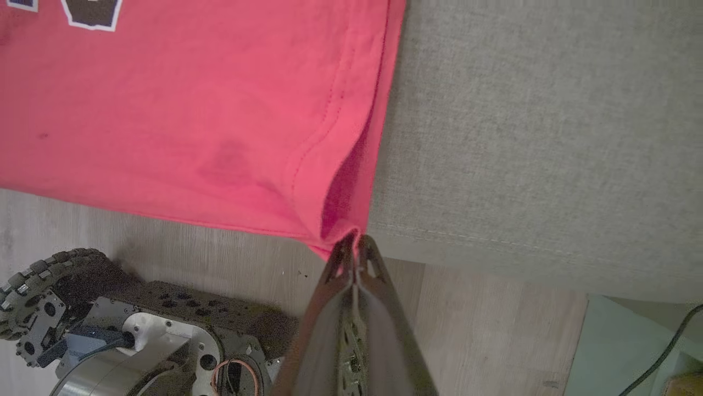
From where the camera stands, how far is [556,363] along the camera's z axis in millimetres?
523

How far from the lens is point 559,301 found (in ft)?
1.739
